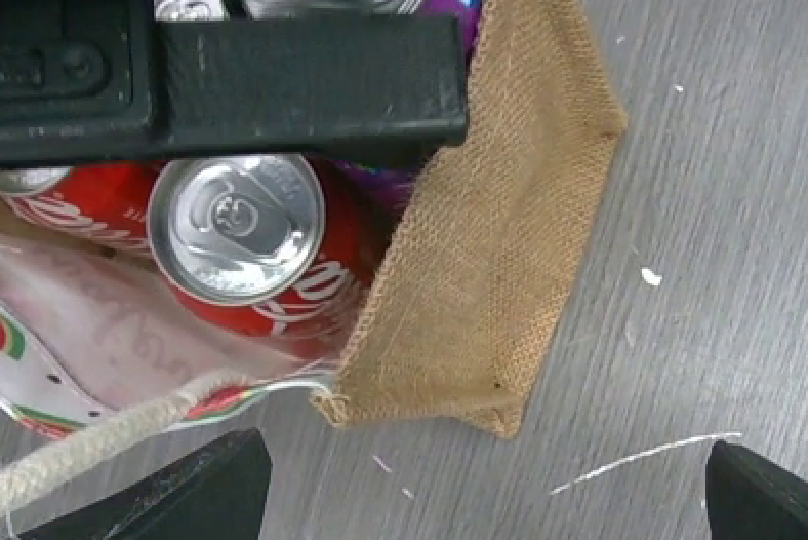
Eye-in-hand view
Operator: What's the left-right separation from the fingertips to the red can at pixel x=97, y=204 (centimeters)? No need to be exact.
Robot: Left 13 cm
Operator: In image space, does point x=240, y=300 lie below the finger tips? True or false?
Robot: False
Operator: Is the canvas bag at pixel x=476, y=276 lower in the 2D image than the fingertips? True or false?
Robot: False
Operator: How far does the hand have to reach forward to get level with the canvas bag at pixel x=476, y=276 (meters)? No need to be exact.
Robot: About 0.10 m
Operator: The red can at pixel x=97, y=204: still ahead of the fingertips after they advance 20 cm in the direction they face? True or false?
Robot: False
